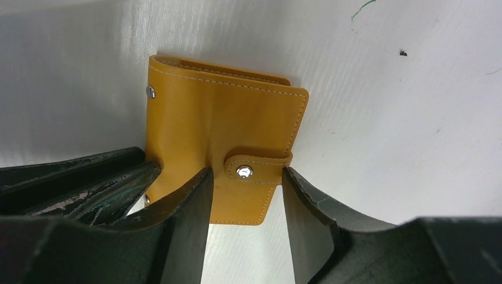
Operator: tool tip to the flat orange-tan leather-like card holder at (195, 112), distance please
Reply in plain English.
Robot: Distance from the fingertips to the flat orange-tan leather-like card holder at (195, 112): 4.6 cm.
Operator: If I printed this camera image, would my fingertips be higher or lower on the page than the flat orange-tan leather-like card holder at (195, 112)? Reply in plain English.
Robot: The fingertips are lower in the camera image.
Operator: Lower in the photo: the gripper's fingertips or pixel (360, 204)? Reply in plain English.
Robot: Pixel (360, 204) is lower in the photo.
